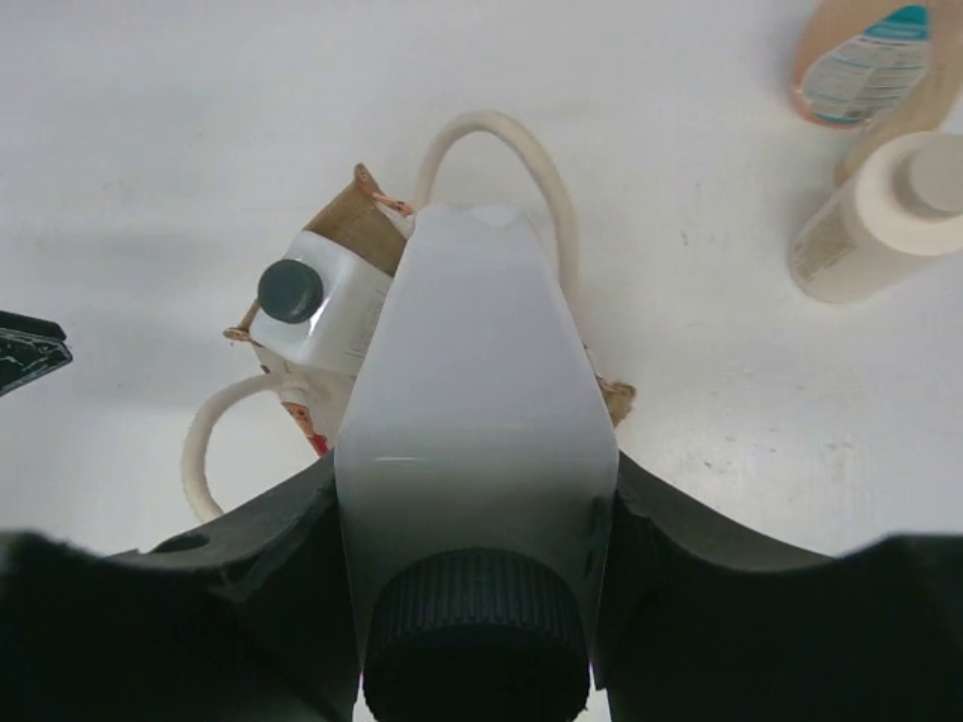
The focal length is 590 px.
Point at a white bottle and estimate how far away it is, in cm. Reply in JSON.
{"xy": [891, 221], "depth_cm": 30.9}
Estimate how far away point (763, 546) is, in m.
0.074
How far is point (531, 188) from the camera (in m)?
0.490
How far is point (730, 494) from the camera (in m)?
0.430
